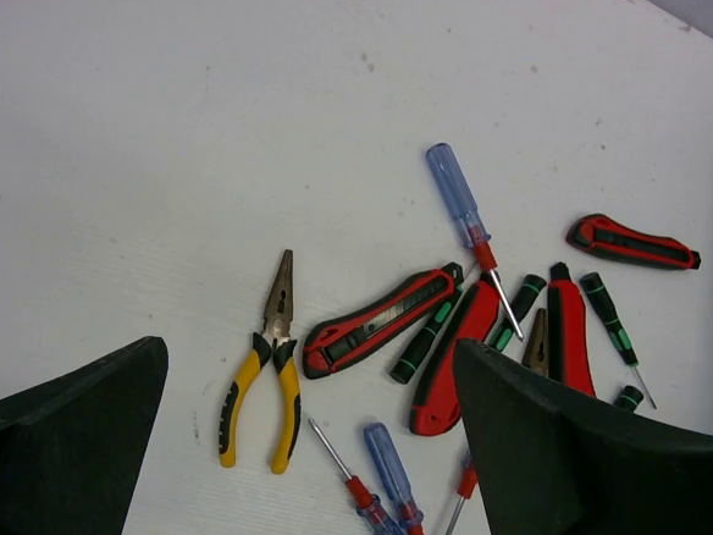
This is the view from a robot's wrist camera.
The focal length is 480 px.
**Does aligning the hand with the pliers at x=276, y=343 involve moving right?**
No.

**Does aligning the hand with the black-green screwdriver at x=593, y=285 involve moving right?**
Yes.

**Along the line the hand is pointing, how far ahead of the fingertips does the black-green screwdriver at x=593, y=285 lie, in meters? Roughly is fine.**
0.20 meters.

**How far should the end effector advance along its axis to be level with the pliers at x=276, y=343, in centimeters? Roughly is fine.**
11 centimeters.

